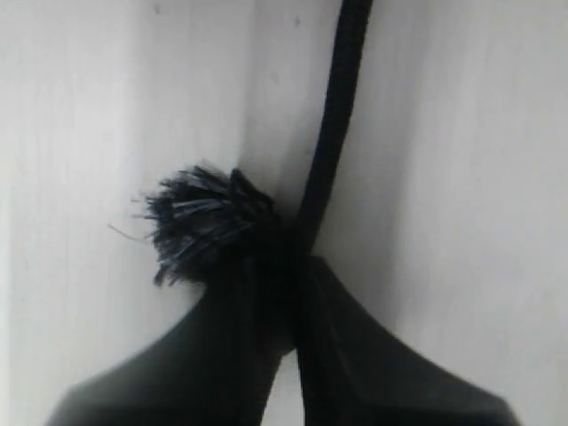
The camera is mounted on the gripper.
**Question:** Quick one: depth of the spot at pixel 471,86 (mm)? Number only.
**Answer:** 112

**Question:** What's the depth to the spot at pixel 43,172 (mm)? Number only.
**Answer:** 122

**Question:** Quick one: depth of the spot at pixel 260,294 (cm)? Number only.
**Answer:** 11.9

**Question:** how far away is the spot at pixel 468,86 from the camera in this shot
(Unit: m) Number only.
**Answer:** 0.112

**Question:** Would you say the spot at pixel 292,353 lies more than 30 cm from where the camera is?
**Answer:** No

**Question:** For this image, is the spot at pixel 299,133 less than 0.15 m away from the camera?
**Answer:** Yes

